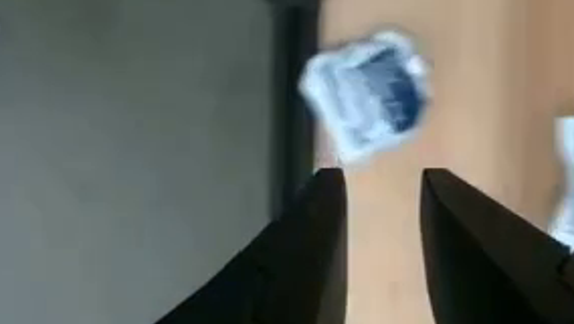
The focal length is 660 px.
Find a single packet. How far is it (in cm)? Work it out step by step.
Position in the image: (368, 96)
Edge pixels: (316, 115), (427, 71)
Size in pixels = sqrt((427 - 316)^2 + (115 - 71)^2) = 119 px
True size: about 4.7 cm
Depth = focal length * true size / size in pixels = 660 * 4.7 / 119 = 26.1 cm
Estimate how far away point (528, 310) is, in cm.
6.7
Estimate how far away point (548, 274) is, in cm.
7.1
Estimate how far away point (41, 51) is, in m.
1.237
